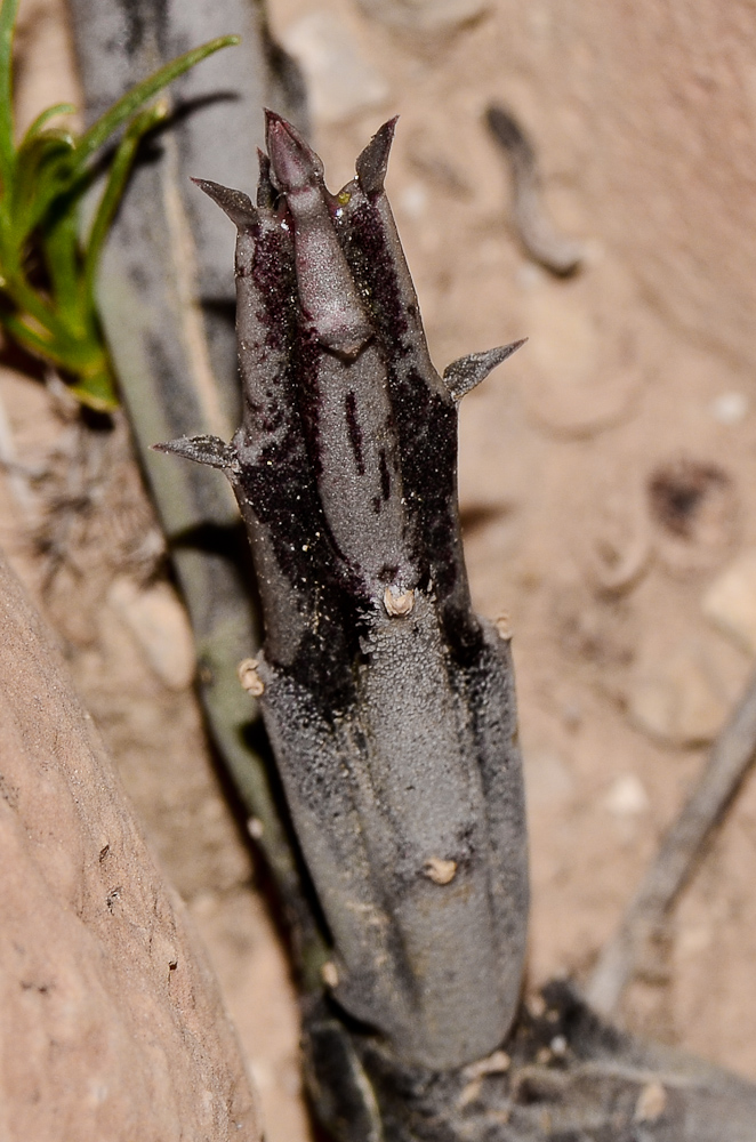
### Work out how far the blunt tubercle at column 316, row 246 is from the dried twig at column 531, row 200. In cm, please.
I get 6.6 cm.

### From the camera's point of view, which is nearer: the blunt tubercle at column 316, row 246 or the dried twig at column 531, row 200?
The blunt tubercle is nearer.

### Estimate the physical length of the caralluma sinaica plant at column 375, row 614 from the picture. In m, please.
About 0.056 m, I think.

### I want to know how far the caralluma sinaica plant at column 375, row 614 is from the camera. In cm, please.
Roughly 10.8 cm.

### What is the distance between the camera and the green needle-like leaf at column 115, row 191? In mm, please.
127 mm, roughly.

